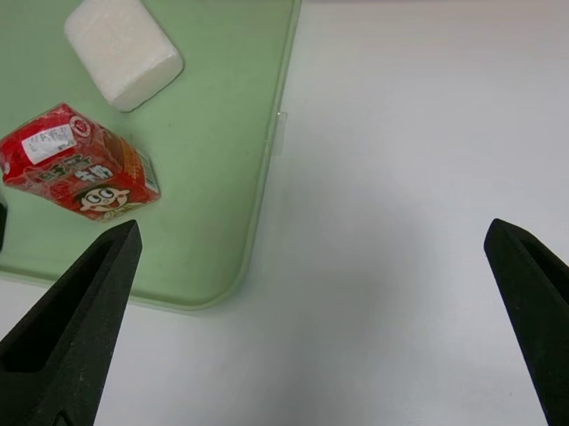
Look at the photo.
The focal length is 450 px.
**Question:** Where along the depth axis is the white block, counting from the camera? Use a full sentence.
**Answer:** From the lens, the white block is about 309 mm away.

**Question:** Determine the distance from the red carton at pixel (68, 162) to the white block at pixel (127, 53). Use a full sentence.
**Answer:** In the real scene, the red carton at pixel (68, 162) and the white block at pixel (127, 53) are separated by 116 mm, point to point.

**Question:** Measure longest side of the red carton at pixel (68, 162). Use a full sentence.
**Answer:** The length of the red carton at pixel (68, 162) is about 95 mm.

